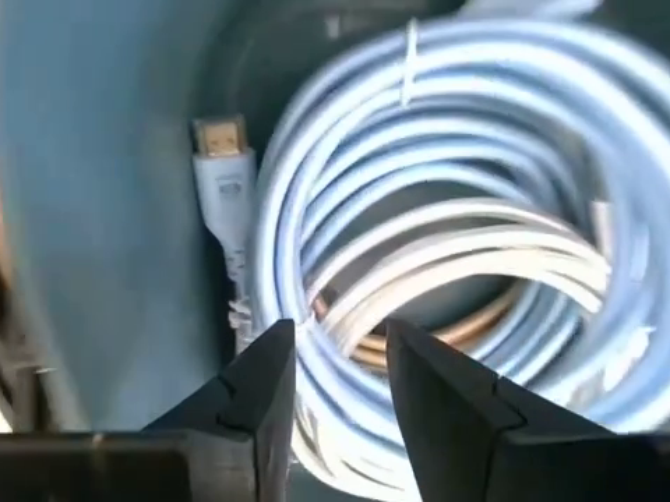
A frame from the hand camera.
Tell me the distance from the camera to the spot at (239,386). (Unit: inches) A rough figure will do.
~3 in.
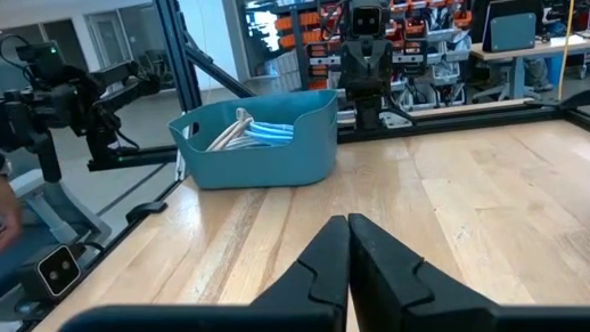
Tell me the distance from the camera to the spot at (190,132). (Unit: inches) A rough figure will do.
~27 in.
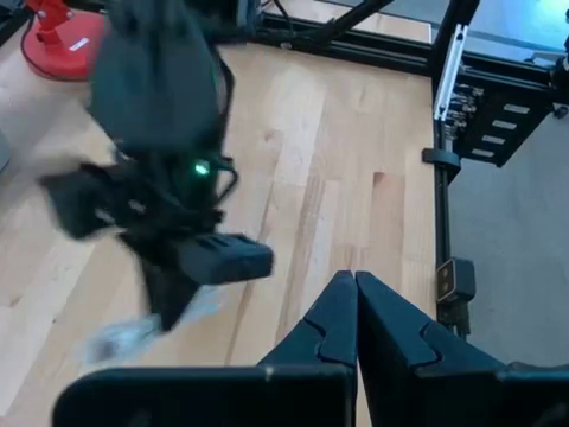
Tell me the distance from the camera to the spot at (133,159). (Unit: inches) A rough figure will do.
~11 in.
